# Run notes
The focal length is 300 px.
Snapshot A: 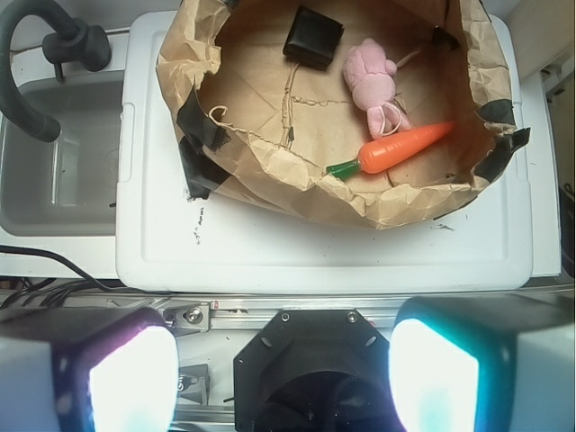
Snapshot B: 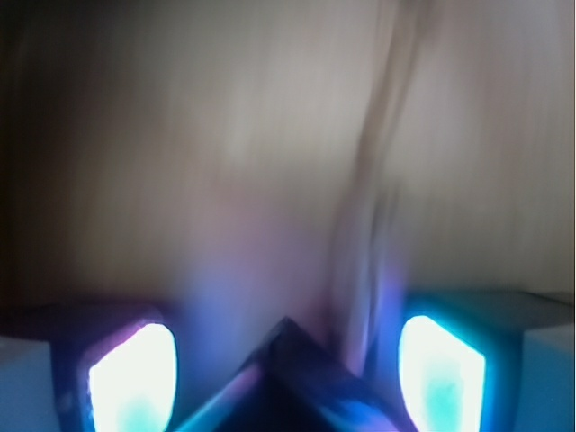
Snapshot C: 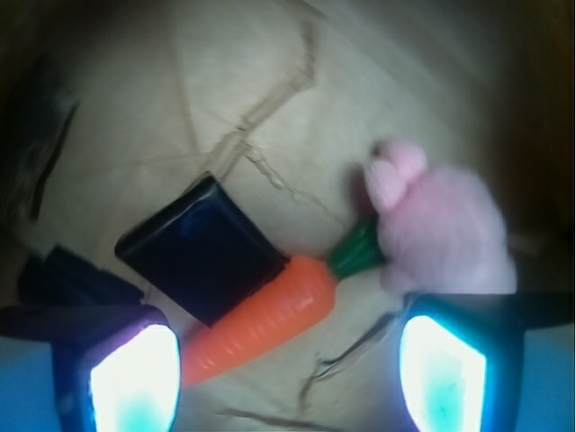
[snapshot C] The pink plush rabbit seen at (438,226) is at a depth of 102 millimetres.
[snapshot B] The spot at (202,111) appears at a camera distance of 76 millimetres.
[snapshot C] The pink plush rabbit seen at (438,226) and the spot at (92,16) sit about 153 millimetres from each other.
